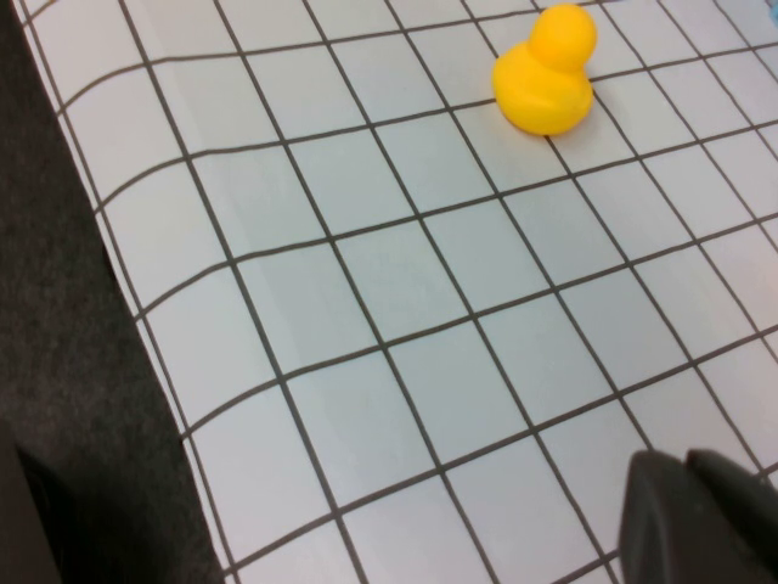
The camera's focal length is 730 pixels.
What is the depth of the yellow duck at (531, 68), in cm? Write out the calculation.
True span ≈ 3.8 cm
Endpoints: (495, 66), (584, 71)
Apparent span = sqrt((584 - 495)^2 + (71 - 66)^2) = 89 px
Distance from the camera = focal length * true span / apparent span = 730 * 3.8 / 89 = 31.2 cm
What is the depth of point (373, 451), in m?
0.239
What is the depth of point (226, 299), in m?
0.251
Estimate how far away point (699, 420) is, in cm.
27.8
